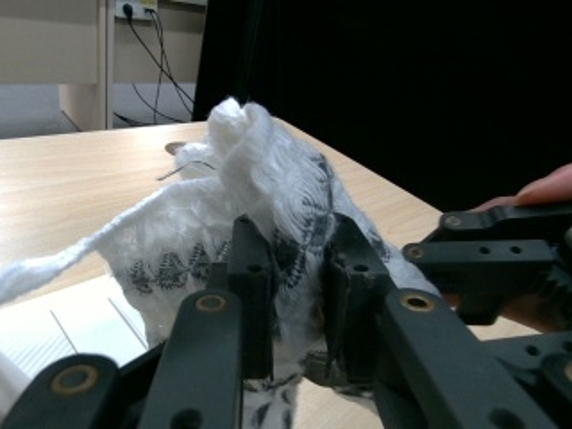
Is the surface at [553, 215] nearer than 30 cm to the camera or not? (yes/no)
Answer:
Yes.
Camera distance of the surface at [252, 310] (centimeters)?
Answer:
7.8 cm.
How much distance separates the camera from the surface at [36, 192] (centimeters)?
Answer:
37.1 cm.
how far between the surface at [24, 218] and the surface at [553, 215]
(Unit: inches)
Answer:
15.1 in.
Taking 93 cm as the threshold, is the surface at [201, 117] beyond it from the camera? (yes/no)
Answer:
Yes.
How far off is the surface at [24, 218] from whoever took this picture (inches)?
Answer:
13.2 in.
